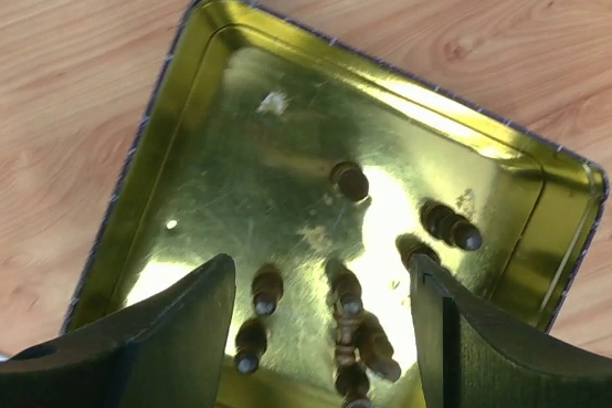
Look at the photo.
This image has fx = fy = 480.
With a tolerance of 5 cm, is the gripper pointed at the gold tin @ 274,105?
yes
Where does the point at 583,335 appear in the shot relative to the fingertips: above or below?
below
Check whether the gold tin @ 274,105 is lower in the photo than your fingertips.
no
